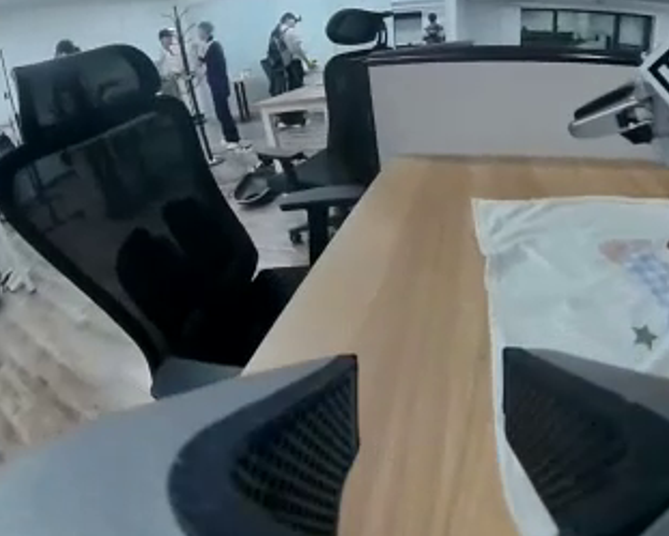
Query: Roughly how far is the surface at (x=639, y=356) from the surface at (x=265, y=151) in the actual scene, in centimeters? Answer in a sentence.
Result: Going straight from the surface at (x=639, y=356) to the surface at (x=265, y=151) covers 145.5 cm.
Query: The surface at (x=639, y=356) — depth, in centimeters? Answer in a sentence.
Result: Looking through the camera, the surface at (x=639, y=356) is about 24.1 cm away.
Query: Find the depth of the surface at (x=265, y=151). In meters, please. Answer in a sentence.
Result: From the viewpoint of this photo, the surface at (x=265, y=151) is 1.408 m away.
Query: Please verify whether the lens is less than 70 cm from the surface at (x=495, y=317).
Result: Yes
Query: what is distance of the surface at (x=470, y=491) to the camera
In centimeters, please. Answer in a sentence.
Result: The depth of the surface at (x=470, y=491) is 22.2 cm.
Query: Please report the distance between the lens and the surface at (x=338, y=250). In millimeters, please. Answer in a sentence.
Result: In camera coordinates, the surface at (x=338, y=250) has a depth of 510 mm.
